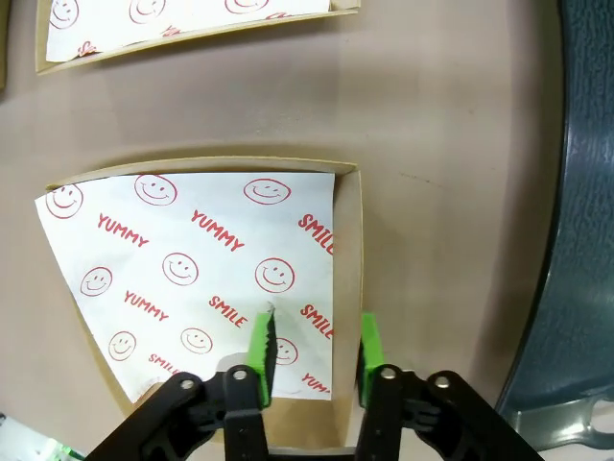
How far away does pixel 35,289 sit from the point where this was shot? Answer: 0.182m from the camera.
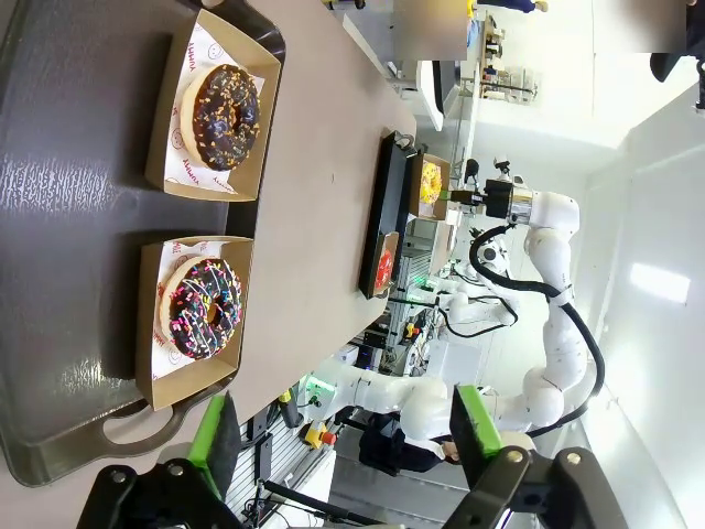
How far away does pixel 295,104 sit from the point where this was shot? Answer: 0.471m from the camera.
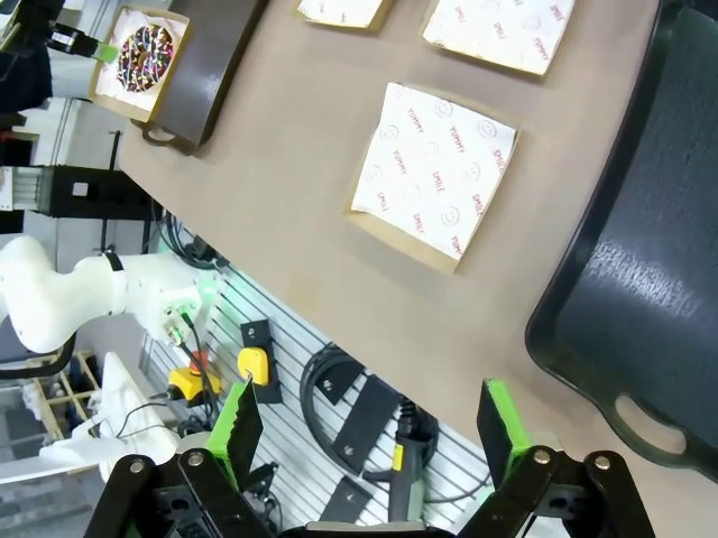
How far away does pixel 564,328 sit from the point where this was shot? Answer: 0.312m from the camera.
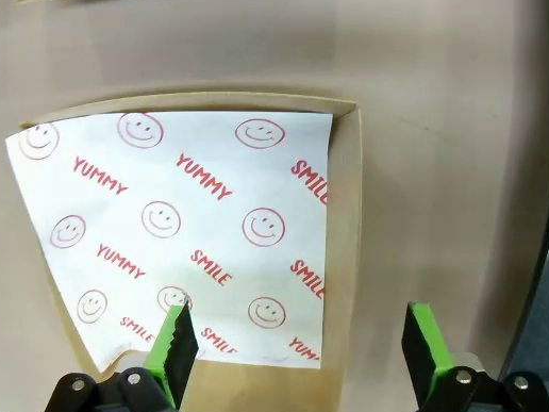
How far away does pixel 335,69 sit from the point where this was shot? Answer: 0.140m from the camera.
